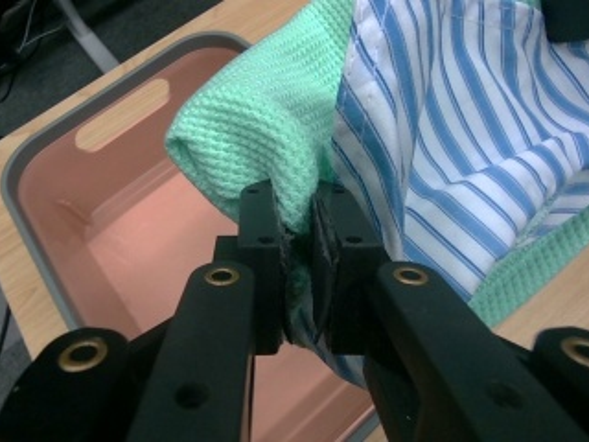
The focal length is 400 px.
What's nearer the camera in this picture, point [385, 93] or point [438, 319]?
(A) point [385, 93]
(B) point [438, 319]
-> B
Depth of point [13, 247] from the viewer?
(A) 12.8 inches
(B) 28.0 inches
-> A
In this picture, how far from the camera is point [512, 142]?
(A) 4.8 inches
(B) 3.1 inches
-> A
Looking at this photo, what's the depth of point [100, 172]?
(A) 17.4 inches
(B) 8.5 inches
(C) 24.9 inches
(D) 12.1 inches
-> D
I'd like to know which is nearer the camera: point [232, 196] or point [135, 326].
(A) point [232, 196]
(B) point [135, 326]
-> A
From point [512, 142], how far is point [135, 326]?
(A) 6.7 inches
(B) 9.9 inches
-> B
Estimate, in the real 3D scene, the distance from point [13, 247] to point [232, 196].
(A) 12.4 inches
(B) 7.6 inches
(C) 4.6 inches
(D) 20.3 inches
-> A
